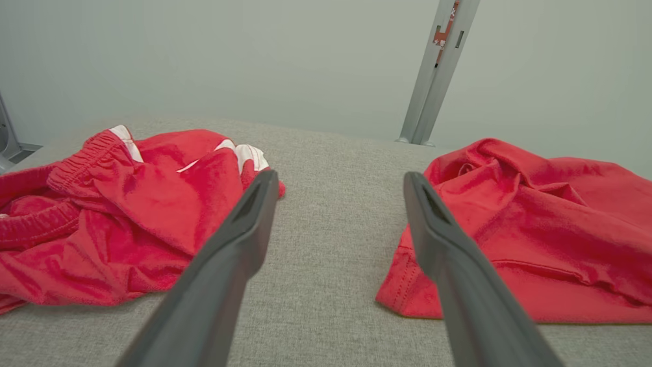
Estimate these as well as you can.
Between the garment @ (564, 246) and the surface at (587, 152), which is further from where the shot was taken? Answer: The surface at (587, 152).
In terms of distance from the camera, by what margin does the surface at (393, 165) exceed the surface at (576, 278)? A rough figure will do. Answer: 12 cm.
i need the depth for the surface at (649, 323)
A rough figure will do. Answer: 24 cm.
Verify: the surface at (602, 7) has smaller depth from the camera than the surface at (520, 213). Answer: No.
What is the distance between the garment @ (564, 246) and the surface at (649, 323), measured point to point? A rough figure will do. Answer: 8 cm.
How much distance lies between the surface at (438, 80) and the surface at (602, 7), point to point? A rough figure will do. Answer: 35 cm.
